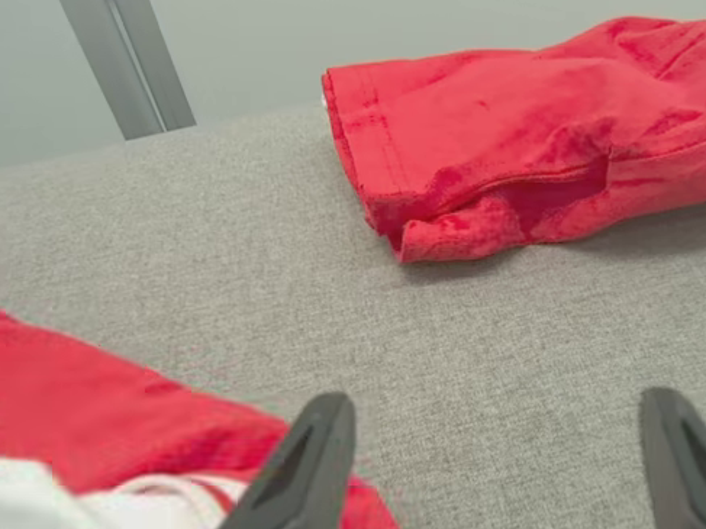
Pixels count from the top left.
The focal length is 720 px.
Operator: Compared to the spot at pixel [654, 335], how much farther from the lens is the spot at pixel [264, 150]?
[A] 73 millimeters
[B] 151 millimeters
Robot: [B]
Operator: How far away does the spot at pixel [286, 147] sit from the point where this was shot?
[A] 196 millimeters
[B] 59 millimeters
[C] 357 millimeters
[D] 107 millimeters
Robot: [C]
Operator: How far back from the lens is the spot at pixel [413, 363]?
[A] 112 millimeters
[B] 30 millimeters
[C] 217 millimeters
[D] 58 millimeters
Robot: [C]
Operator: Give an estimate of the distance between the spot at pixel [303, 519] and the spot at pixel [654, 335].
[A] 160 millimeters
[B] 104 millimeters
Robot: [A]
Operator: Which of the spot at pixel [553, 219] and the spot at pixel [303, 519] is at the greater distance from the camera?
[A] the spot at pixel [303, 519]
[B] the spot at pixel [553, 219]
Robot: [B]
